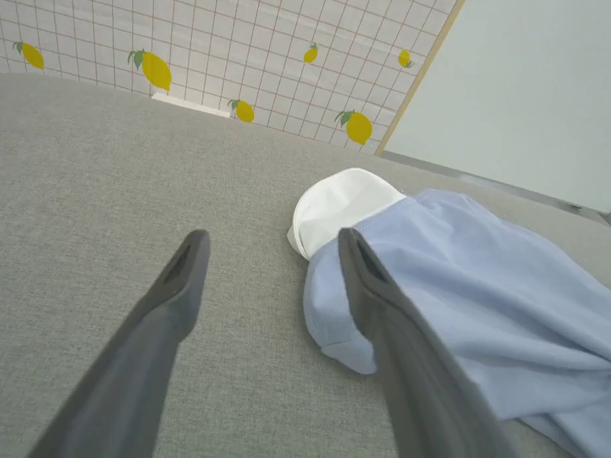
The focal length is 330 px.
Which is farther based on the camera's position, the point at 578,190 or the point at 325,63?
the point at 578,190

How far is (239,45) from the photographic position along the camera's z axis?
2.605 feet

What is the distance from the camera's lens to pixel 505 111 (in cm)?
116.0

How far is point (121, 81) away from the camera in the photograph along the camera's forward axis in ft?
2.698

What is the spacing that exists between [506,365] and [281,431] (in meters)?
0.166

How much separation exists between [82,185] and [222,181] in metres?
0.121

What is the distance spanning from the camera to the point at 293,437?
184mm

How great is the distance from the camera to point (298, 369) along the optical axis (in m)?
0.208

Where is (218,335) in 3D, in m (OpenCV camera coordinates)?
(-0.055, 0.068, 0.202)

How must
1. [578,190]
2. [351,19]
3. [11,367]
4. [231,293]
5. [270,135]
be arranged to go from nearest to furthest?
[11,367]
[231,293]
[270,135]
[351,19]
[578,190]

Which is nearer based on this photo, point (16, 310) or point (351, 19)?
point (16, 310)

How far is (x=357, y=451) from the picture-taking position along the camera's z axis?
192mm

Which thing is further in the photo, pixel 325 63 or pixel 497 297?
pixel 325 63

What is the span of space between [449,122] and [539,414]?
1109mm

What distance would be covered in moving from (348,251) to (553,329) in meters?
0.244

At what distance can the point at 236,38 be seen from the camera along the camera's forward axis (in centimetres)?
78.1

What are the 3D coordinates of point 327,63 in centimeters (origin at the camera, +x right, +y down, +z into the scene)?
(5.7, -43.6, 84.2)

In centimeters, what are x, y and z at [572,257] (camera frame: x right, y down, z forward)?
(33.5, 3.5, 44.6)

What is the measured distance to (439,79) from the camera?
3.508ft

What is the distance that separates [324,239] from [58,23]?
3.105ft

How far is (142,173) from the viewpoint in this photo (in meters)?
0.276

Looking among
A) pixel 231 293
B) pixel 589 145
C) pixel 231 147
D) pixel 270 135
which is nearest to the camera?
pixel 231 293

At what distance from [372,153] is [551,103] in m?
0.651
